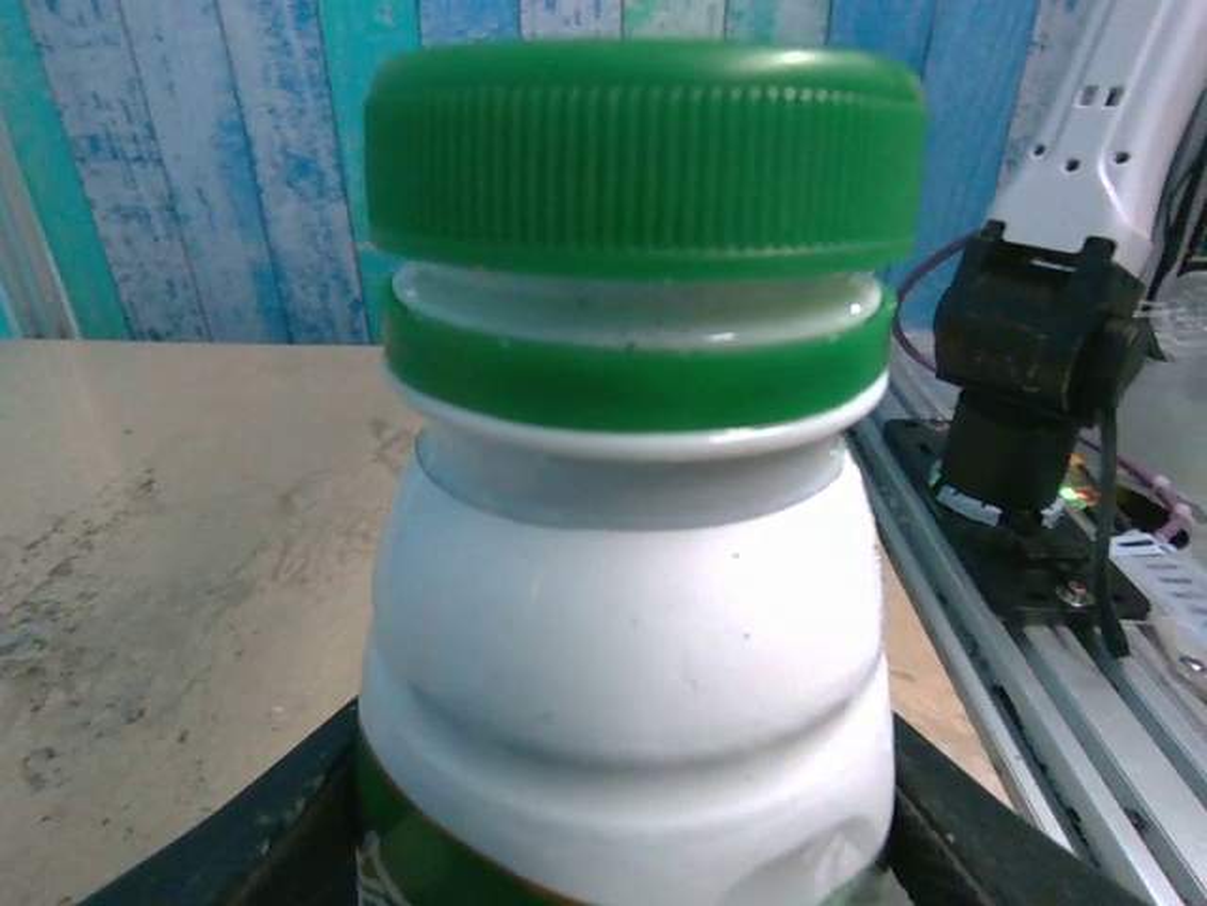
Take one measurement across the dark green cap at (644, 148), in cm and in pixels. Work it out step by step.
Real size ≈ 1.2 cm
Edge pixels: (644, 42), (644, 278)
Apparent size = 278 − 42 = 236 px
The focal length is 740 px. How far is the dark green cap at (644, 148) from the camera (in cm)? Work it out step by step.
Depth = focal length × real size ÷ apparent size = 740 × 1.2 ÷ 236 = 3.8 cm
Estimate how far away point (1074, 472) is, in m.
0.452
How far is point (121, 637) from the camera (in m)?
0.327
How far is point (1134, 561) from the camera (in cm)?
38.3
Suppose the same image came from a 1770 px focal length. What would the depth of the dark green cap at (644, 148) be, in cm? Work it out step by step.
Depth = focal length × real size ÷ apparent size = 1770 × 1.2 ÷ 236 = 9.0 cm
